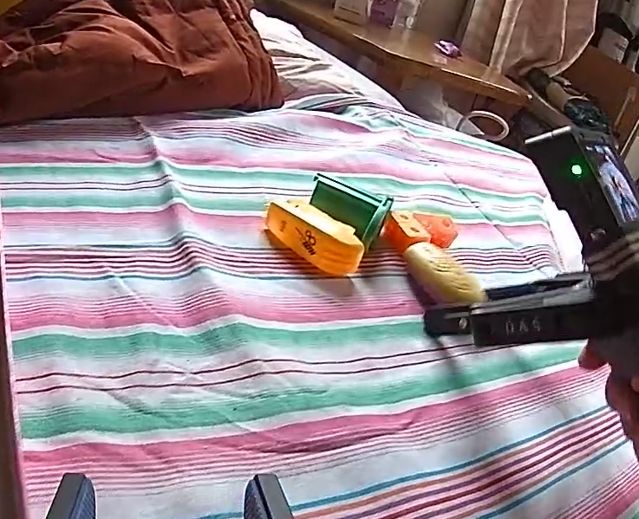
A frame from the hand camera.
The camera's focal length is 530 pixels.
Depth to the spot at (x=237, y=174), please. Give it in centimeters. approx. 43 cm
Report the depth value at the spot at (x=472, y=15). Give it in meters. approx. 1.60 m
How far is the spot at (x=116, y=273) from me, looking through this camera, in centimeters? approx. 28 cm
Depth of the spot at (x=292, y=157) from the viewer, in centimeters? approx. 48 cm
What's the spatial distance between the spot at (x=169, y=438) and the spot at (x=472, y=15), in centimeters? approx. 176 cm
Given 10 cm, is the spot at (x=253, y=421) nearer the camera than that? no
